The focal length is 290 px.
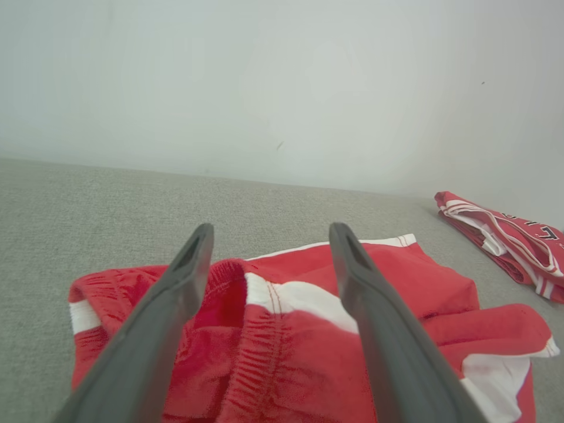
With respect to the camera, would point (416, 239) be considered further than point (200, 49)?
No

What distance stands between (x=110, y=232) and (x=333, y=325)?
18.0 cm

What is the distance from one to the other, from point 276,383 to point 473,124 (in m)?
0.72

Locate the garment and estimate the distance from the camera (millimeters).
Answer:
[420,294], 204 millimeters

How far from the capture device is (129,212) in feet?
0.79

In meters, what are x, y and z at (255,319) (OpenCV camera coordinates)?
(-0.011, 0.047, 0.121)

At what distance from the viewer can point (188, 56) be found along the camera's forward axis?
15.50 inches

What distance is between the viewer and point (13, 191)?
22.3 cm

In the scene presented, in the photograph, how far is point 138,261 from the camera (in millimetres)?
195

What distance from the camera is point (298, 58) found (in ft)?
1.46

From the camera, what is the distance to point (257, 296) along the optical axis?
131 millimetres

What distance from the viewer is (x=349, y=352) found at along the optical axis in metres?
0.12

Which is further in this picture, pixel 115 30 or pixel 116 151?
pixel 116 151

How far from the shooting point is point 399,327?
0.219ft

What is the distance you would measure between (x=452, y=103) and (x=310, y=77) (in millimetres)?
317

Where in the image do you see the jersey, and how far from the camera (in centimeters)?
(520, 247), 35.7 centimeters

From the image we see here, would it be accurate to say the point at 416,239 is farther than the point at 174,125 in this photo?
No

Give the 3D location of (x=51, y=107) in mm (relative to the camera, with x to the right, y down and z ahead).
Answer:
(-313, -143, 368)

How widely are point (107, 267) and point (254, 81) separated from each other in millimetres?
357
